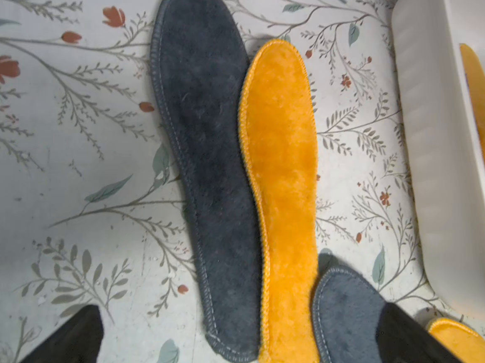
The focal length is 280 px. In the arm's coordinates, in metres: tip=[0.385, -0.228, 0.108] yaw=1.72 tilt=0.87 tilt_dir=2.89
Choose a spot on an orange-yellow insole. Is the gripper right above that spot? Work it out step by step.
Orange-yellow insole: pixel (276, 113)
Where the gripper would land: (176, 290)
Offset right in the image ≈ 0.067 m
Offset up in the image ≈ 0.119 m
Image right, in the arm's axes = (cos(yaw), sin(yaw)) = (cos(1.72), sin(1.72)) = (-0.149, 0.989)
Image up, in the arm's axes = (-sin(yaw), cos(yaw)) = (-0.989, -0.149)
Move = offset right × image right + offset up × image up = 0.067 × (-0.149, 0.989) + 0.119 × (-0.989, -0.149) = (-0.128, 0.049) m
Goal = tip + move = (0.385, -0.228) + (-0.128, 0.049) = (0.257, -0.179) m
Distance to move = √((-0.128)² + 0.049²) = 0.137 m
Lined up (within 0.02 m)? 0.137 ≥ 0.02, so no
